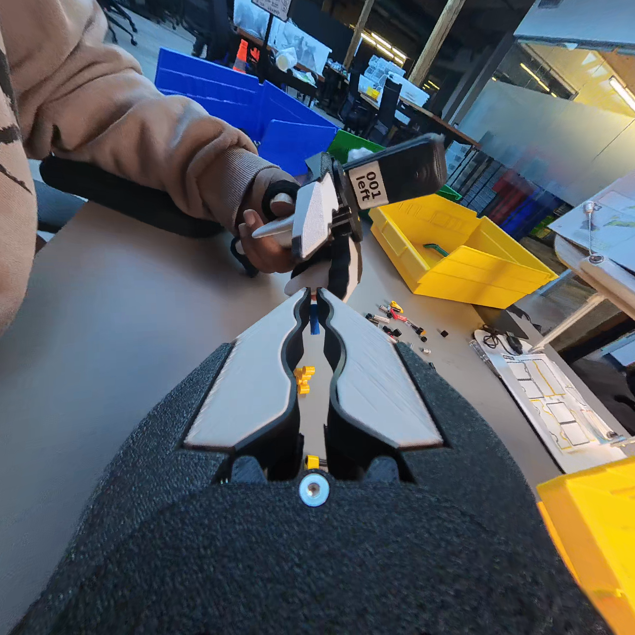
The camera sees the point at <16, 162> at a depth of 0.158 m.
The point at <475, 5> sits 4.916 m from the camera.
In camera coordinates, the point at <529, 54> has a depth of 4.294 m.
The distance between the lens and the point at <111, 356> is 0.181 m.
